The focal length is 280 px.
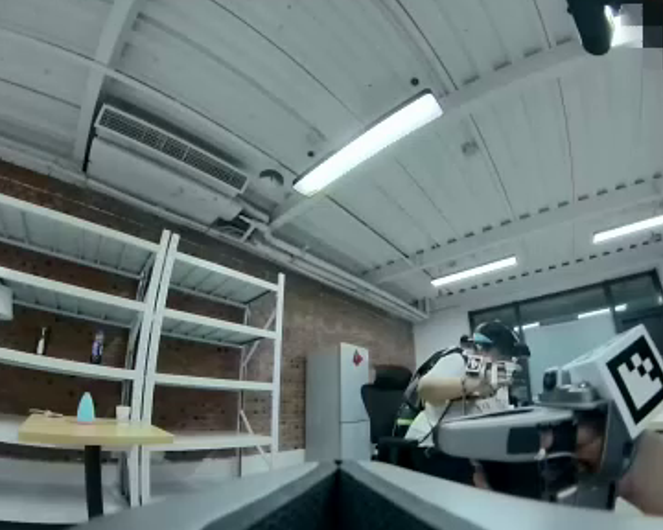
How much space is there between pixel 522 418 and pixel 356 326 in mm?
4025

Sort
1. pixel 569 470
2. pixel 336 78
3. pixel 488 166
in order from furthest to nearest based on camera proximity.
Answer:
pixel 488 166 > pixel 336 78 > pixel 569 470

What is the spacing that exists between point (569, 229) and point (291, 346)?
387.1 cm

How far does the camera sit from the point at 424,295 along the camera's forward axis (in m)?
5.164

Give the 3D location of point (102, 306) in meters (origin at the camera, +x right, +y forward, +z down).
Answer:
(-1.529, 1.553, 0.208)

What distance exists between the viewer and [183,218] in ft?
8.181

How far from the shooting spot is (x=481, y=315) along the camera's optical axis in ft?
15.706

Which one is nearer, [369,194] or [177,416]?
[177,416]

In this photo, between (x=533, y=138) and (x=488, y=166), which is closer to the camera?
(x=533, y=138)

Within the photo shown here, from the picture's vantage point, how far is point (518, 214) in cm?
293.1

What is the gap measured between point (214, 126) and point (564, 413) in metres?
2.513

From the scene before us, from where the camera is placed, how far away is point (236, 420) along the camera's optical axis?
7.253ft

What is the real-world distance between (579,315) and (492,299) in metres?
1.544

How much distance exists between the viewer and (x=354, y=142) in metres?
1.846

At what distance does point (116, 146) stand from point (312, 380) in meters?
2.818

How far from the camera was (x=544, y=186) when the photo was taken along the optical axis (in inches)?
98.40

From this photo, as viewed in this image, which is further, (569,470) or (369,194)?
(369,194)

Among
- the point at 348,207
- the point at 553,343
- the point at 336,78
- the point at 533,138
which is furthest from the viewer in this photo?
the point at 553,343

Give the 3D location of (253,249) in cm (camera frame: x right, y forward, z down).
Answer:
(-86.5, 307.1, -18.8)

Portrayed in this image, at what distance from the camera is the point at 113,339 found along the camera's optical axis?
1.803m

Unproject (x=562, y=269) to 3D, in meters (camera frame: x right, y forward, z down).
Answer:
(3.935, 3.952, -0.093)

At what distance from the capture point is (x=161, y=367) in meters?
1.997

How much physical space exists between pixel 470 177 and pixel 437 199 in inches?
16.43
